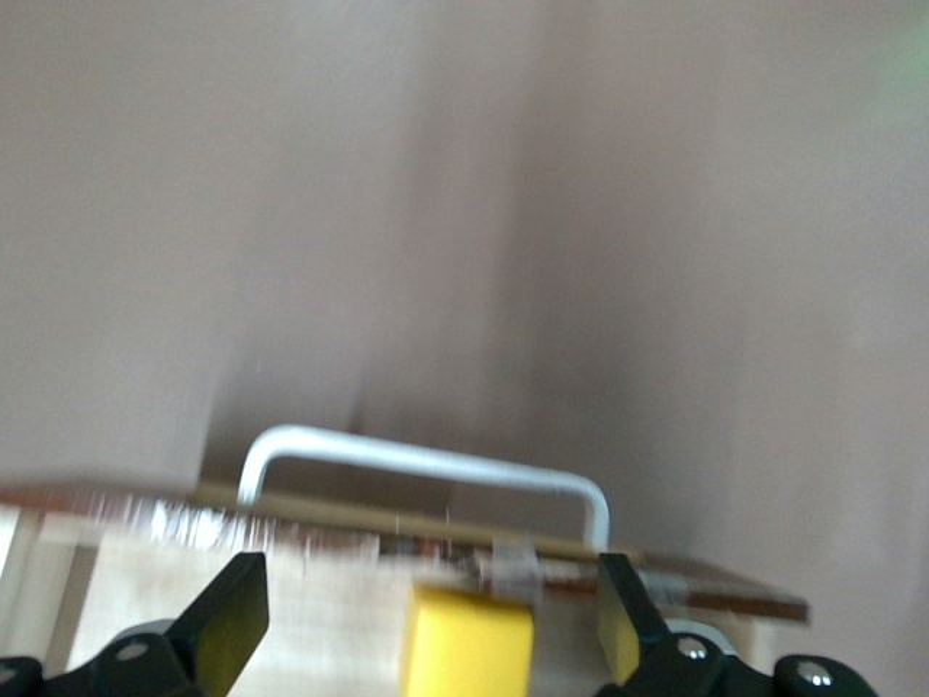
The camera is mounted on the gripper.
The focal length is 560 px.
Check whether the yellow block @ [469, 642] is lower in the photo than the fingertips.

yes

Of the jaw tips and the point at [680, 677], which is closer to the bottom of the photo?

the point at [680, 677]

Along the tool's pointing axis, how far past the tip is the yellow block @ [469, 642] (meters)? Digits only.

0.076

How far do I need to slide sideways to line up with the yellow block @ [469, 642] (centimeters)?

right: 1.0

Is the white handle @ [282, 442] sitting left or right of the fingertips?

left

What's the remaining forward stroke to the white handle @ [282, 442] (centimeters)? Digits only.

15.4

